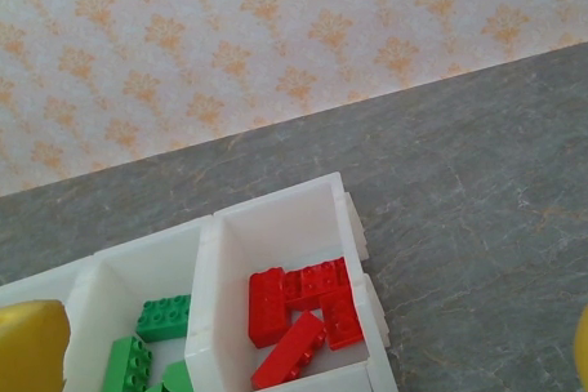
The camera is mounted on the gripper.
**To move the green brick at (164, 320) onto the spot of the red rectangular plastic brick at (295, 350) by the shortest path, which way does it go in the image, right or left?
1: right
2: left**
1

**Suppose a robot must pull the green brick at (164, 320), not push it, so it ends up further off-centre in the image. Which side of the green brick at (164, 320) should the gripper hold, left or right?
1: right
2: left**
2

